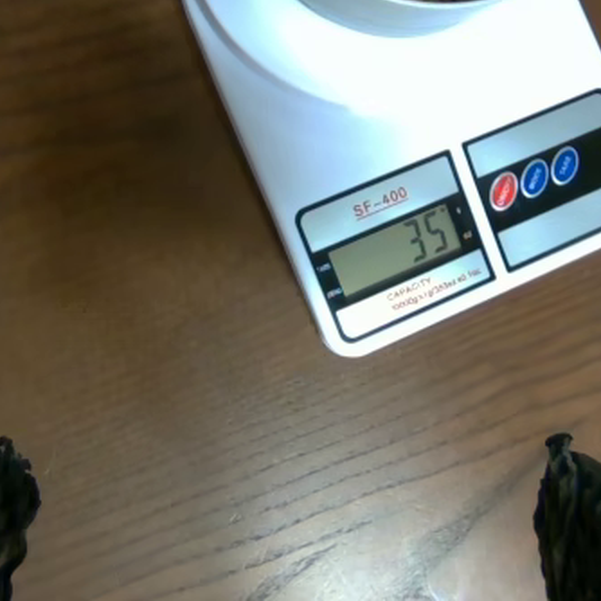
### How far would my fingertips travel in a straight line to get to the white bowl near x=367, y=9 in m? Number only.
0.140

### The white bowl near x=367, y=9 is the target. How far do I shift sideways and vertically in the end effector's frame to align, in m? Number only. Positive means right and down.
0.024, -0.068

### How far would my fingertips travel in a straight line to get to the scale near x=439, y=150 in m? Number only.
0.168

